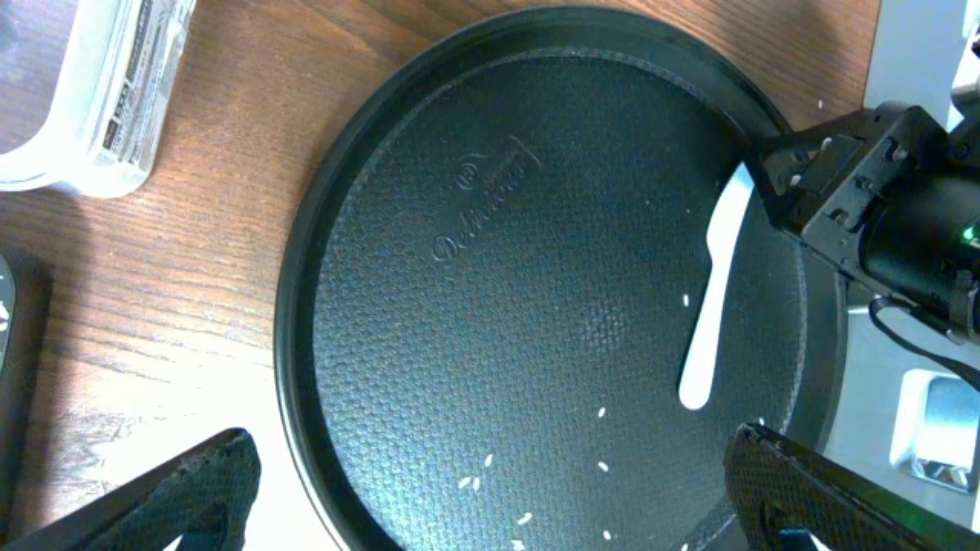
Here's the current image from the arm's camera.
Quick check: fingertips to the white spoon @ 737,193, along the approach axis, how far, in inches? roughly 9.6 inches
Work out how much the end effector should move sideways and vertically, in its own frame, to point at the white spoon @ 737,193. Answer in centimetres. right by 15.9 centimetres and down by 2.2 centimetres
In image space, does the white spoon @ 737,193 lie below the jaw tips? no
